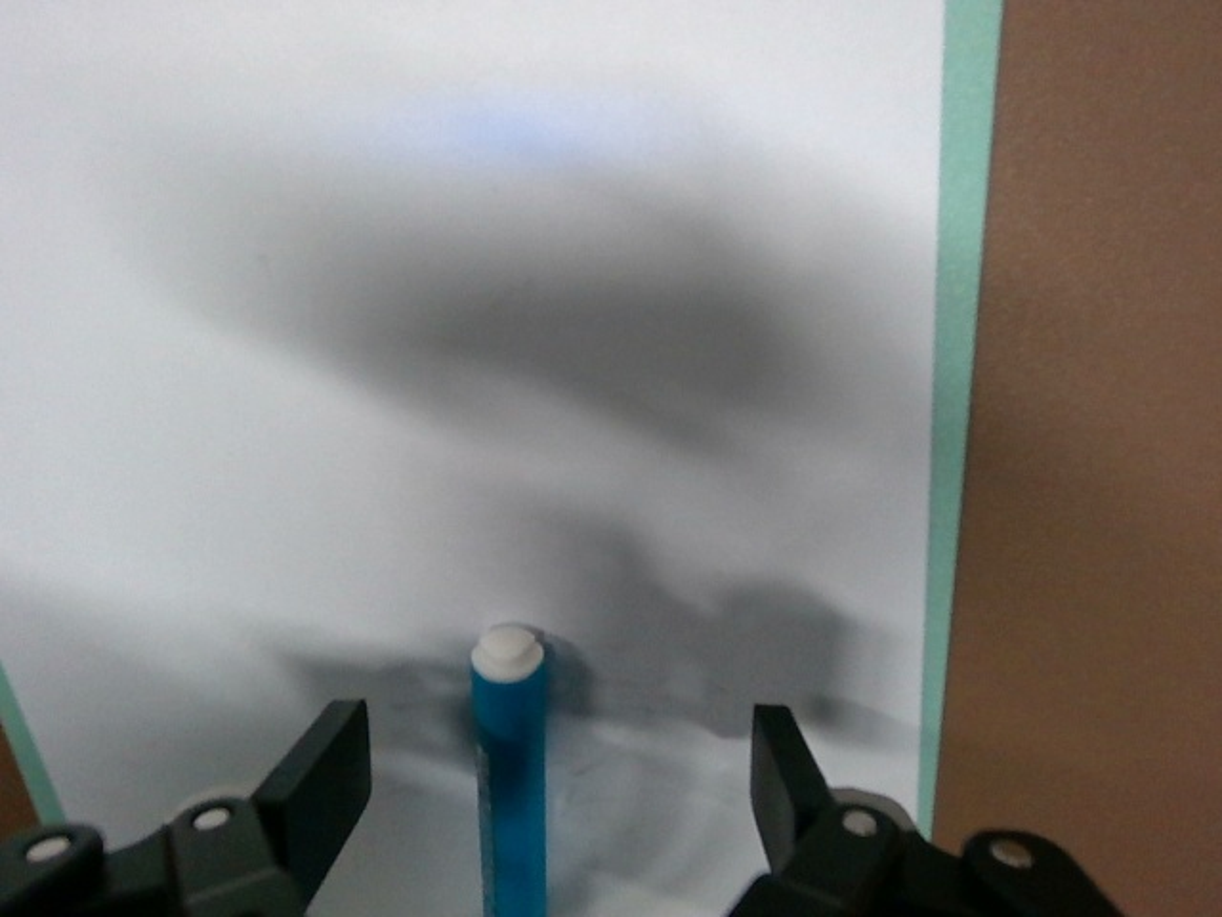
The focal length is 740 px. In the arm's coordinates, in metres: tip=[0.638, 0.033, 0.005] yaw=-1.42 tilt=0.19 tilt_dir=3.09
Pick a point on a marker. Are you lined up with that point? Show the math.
Marker: at (510, 803)
Spot straight below the gripper: (569, 712)
Gap right in the picture ~ -0.012 m
Gap up in the picture ~ -0.015 m
Picture right, in the arm's axes = (cos(yaw), sin(yaw)) = (cos(-1.42), sin(-1.42)) = (0.150, -0.989)
Picture up, in the arm's axes = (-sin(yaw), cos(yaw)) = (0.989, 0.150)
Move = gap right * picture right + gap up * picture up = -0.012 * (0.150, -0.989) + (-0.015) * (0.989, 0.150) = (-0.017, 0.010) m
Goal = tip + move = (0.638, 0.033) + (-0.017, 0.010) = (0.621, 0.043) m
Distance to move = sqrt((-0.017)**2 + 0.010**2) = 0.01972 m
Lined up (within 0.02 m)? 0.01972 < 0.02, so yes
